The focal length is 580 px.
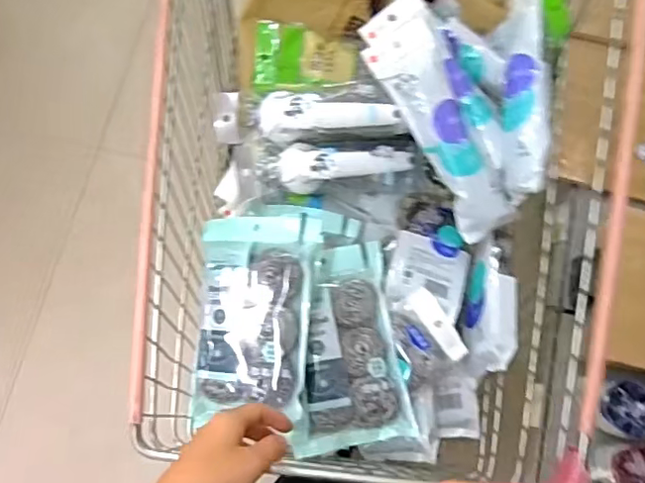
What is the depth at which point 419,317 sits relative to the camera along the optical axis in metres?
0.754

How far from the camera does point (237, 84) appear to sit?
908 mm

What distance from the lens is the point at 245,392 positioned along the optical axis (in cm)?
66.8

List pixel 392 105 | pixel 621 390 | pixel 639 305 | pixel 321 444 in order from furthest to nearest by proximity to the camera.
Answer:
pixel 639 305 > pixel 621 390 > pixel 392 105 > pixel 321 444

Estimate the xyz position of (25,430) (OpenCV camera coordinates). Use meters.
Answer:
(-0.655, 0.416, 1.259)

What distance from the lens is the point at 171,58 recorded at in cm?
57.5

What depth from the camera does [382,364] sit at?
0.710m

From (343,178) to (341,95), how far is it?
0.361ft

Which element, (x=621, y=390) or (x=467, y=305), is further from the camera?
(x=621, y=390)

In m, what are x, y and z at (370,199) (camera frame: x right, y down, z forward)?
(0.068, -0.061, 0.831)

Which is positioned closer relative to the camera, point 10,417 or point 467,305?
point 467,305

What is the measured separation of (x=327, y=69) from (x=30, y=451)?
106.1 cm

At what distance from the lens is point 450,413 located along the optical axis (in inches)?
30.65

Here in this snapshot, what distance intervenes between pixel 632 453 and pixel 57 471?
1.178 meters

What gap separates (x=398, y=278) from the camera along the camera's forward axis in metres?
0.777

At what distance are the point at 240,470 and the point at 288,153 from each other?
454mm

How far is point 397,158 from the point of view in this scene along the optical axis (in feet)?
2.595

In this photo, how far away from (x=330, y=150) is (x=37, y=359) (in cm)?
91.7

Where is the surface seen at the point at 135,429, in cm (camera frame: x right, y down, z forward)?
(-16.1, 16.1, 49.1)

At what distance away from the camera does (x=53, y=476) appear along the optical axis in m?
1.285

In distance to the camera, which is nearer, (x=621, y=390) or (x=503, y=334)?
(x=503, y=334)

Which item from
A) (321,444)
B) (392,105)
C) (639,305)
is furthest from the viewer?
(639,305)

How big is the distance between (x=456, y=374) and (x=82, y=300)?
0.929 meters
